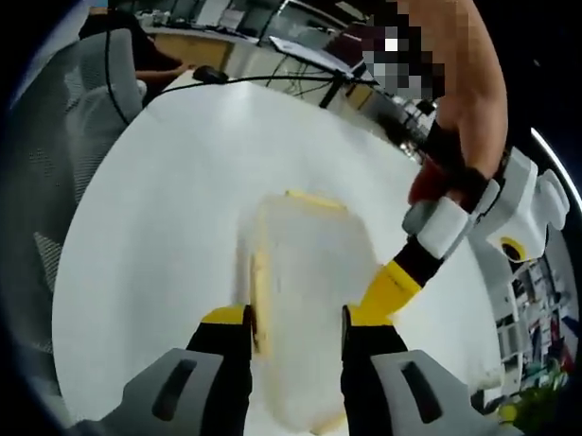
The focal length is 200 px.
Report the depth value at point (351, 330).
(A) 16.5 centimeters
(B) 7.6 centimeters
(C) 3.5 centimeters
(B)
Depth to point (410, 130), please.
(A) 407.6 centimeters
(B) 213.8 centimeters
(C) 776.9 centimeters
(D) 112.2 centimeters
(A)
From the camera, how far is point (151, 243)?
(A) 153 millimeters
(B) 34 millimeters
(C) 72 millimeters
(A)
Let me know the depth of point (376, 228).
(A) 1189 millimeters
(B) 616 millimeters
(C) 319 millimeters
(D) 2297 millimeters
(C)
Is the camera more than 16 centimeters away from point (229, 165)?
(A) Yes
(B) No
(A)
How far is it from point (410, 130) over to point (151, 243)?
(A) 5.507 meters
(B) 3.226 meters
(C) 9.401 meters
(A)
